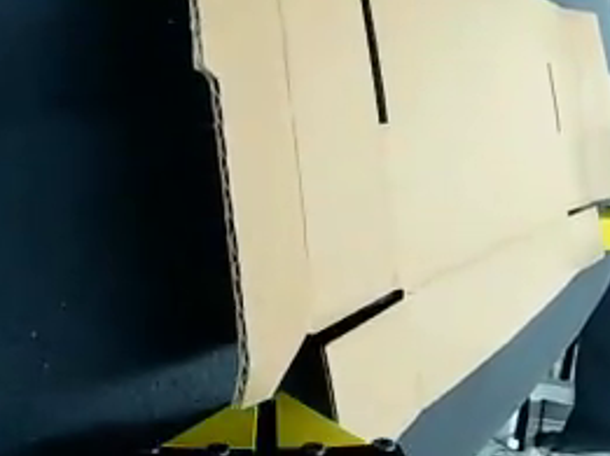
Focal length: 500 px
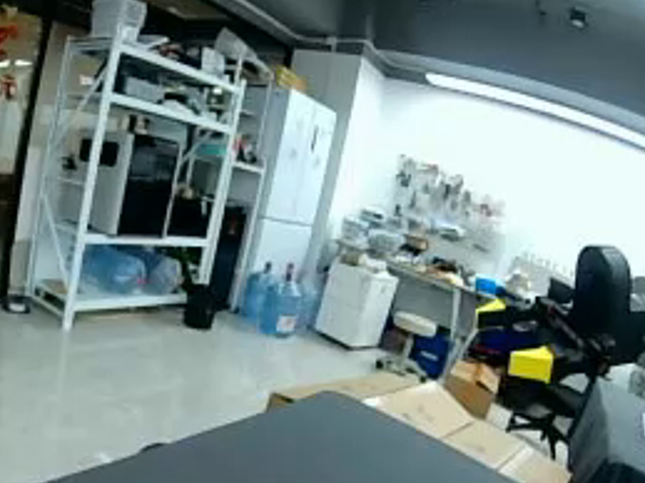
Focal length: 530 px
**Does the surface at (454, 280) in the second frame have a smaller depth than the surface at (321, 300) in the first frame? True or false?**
False.

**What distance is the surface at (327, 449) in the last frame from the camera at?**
Roughly 680 millimetres.

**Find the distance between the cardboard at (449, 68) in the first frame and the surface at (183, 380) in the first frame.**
Roughly 135 millimetres.

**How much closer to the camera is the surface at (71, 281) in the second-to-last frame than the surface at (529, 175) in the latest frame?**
4604 millimetres.

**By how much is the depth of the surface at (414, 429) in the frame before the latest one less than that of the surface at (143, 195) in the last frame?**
2971 millimetres.

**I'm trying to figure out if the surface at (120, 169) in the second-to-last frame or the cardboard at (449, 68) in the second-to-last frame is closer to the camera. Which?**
The surface at (120, 169) in the second-to-last frame.

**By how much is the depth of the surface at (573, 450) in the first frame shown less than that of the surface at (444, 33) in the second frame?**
3412 millimetres.

